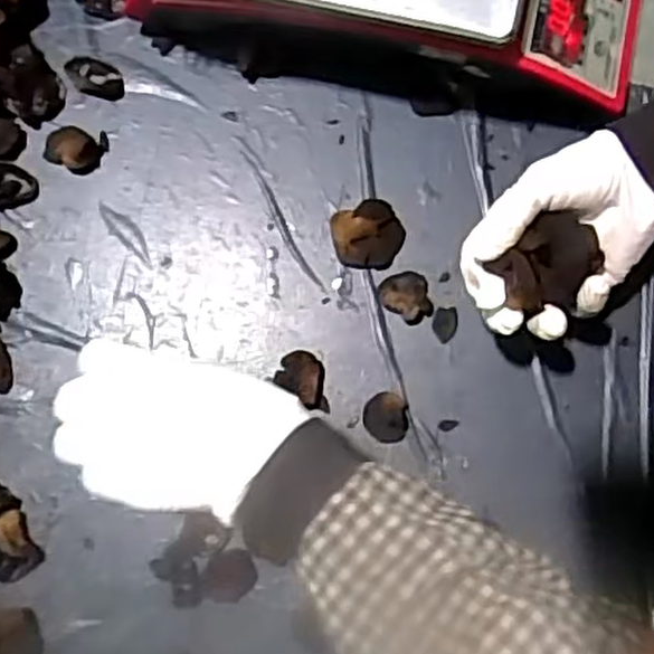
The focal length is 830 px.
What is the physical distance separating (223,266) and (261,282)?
27 millimetres

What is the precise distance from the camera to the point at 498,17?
447 millimetres

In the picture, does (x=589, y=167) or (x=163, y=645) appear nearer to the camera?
(x=589, y=167)

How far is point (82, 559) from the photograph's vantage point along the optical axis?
52.2cm

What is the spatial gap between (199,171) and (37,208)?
0.357 ft

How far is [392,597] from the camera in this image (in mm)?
368

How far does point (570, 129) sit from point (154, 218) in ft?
0.926

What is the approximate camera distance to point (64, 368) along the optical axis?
21.10 inches

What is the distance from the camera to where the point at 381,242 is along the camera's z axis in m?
0.529

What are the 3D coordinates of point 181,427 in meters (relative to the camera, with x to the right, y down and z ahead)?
(-0.073, 0.049, 0.432)

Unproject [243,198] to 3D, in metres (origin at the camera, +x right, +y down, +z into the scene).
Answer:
(-0.054, -0.086, 0.541)

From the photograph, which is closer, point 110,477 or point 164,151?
point 110,477

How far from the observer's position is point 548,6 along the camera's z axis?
482 mm

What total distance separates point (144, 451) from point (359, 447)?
141mm

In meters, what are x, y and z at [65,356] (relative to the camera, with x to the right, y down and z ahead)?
(-0.164, 0.015, 0.536)

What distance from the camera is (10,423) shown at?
0.536m

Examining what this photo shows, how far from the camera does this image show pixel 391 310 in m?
0.527

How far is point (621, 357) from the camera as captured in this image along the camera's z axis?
20.62 inches

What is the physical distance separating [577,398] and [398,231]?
0.505 feet

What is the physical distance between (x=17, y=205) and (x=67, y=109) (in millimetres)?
73

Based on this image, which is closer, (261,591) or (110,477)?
(110,477)
